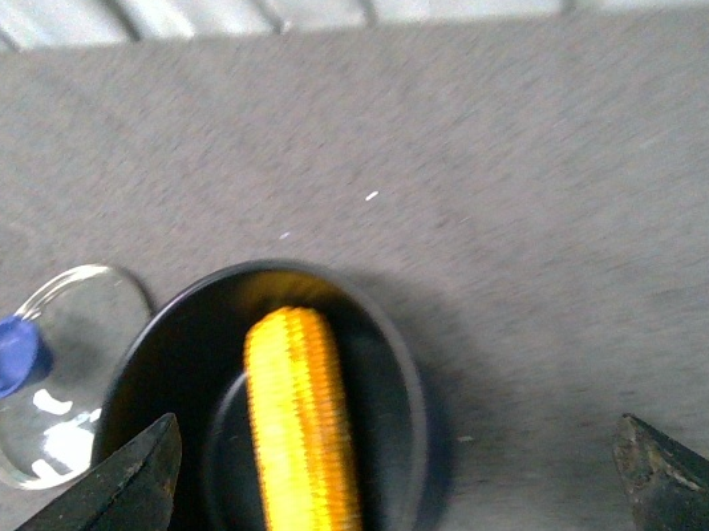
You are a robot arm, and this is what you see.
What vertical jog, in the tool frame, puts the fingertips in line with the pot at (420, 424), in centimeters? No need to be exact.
7 centimeters down.
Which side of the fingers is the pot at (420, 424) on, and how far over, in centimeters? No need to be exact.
2 centimeters to the right.
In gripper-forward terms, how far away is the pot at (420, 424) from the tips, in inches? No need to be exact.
3 inches.
